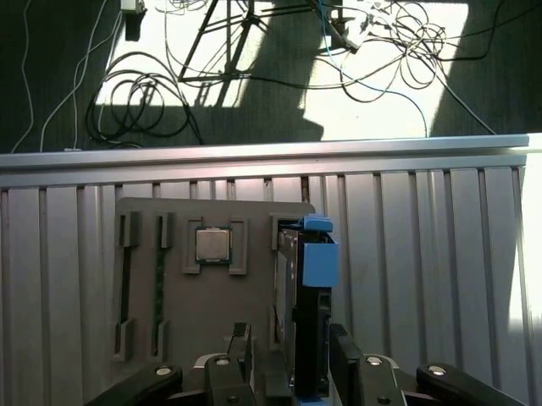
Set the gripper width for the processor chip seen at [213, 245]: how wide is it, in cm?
Somewhere near 3.3 cm.
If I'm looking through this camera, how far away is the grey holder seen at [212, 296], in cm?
It's about 34.5 cm away.
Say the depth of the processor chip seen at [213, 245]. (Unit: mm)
Its depth is about 337 mm.
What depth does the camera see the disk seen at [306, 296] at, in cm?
20.3 cm, roughly.
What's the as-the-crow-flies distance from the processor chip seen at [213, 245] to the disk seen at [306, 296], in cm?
Just about 15.6 cm.
